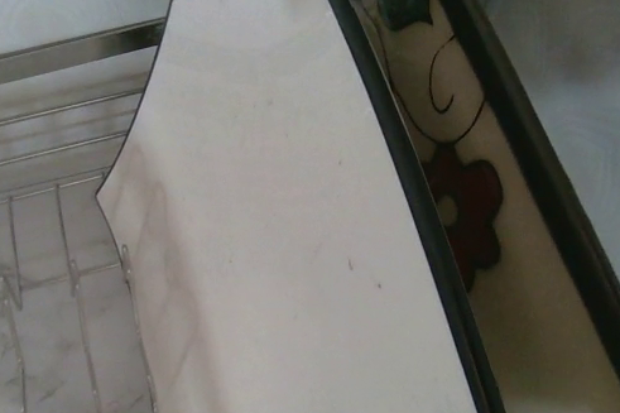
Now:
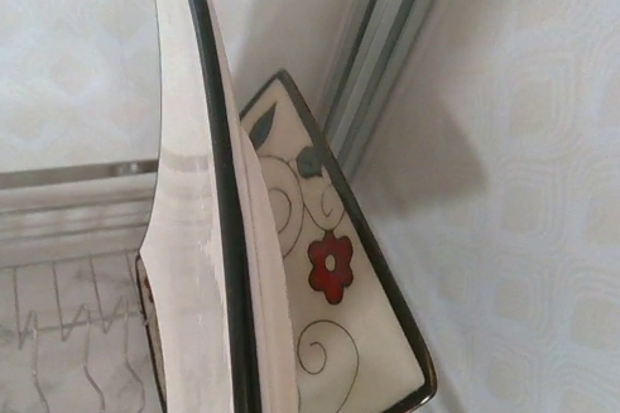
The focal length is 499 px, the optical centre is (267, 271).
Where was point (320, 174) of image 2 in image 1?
[426, 17]
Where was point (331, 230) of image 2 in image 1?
[451, 144]
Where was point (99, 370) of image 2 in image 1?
[127, 322]
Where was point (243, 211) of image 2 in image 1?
moved
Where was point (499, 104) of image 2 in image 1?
out of view
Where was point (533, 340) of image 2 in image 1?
out of view
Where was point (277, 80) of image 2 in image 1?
out of view
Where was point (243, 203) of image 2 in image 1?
moved
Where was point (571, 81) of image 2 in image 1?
out of view
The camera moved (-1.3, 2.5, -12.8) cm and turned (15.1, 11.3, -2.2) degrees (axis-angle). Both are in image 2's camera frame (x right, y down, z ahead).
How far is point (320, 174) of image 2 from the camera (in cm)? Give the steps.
Match in image 1: (426, 17)
Lens distortion: small
Without the rotation = (426, 17) rotated by (-15.1, -11.3, 2.2) degrees = (319, 176)
Disparity in y = 176 - 174 = 2 px, too small to triangulate
Depth ~ 26.7 cm
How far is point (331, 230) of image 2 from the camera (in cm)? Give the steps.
Match in image 1: (451, 144)
Lens distortion: small
Without the rotation = (451, 144) rotated by (-15.1, -11.3, 2.2) degrees = (343, 286)
Disparity in y = 286 - 230 = 56 px
Pixels from centre = 286 - 271 = 15 px
Depth = (focal length * move down - pixels from centre * move ahead) / disparity = (499 * 2.5 - 15 * (-12.8)) / 56 = (1247.5 - (-192)) / 56 = 1439.5 / 56 = 25.7 cm
